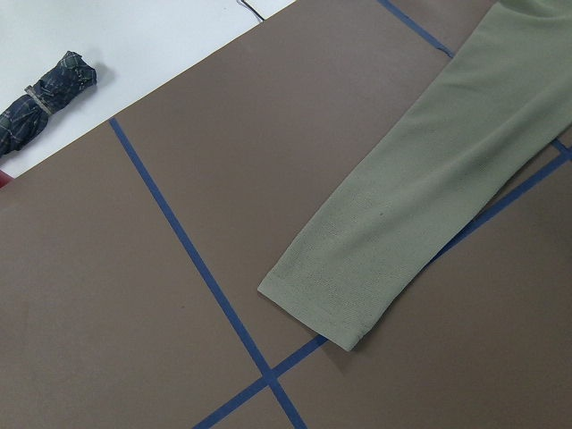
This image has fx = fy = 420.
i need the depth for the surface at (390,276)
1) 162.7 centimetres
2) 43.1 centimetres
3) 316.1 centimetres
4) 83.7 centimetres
2)
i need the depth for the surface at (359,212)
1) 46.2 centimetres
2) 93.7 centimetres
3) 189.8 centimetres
1)
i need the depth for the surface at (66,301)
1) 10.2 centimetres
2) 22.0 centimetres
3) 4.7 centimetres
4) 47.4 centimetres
4)
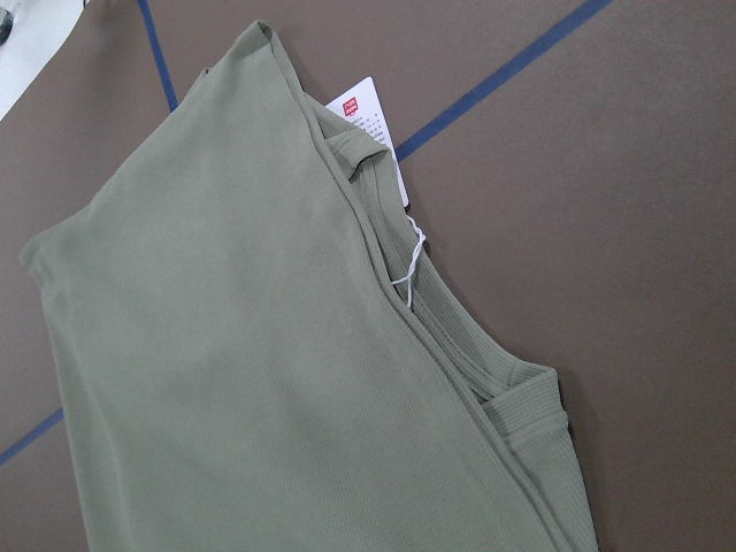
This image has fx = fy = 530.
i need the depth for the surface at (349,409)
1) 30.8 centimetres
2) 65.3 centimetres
1)
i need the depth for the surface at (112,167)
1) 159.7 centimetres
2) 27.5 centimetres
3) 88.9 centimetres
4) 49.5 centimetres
4)
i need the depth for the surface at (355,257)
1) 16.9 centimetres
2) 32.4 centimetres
2)
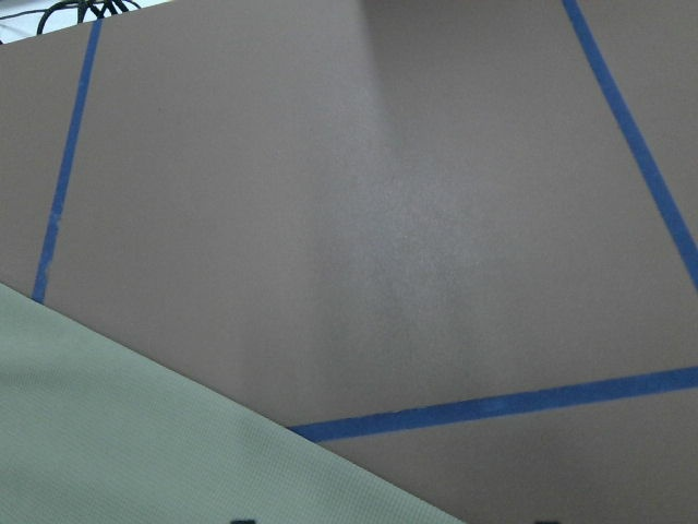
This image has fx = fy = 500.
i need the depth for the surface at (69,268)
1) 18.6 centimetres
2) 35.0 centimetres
2)
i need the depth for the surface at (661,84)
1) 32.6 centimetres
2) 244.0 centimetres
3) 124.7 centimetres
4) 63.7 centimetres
1)
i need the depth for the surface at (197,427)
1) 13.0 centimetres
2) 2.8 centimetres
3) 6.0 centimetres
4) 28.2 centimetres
4)
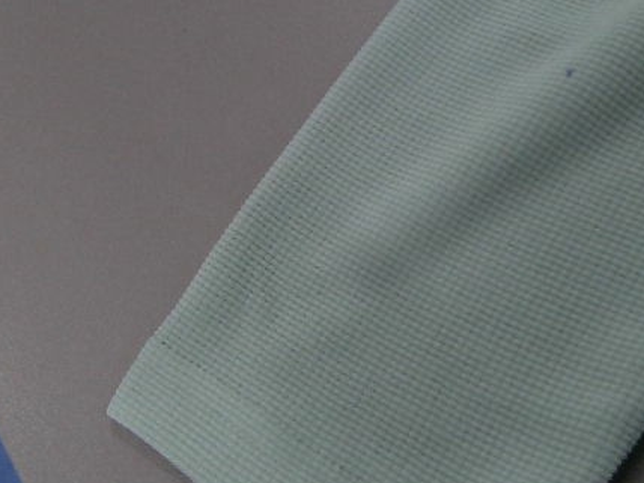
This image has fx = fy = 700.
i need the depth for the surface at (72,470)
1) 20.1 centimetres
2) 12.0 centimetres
1)
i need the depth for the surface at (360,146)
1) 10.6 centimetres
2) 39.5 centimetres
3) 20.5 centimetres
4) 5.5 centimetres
3)
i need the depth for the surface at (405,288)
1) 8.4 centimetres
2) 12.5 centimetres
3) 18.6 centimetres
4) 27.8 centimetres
3)
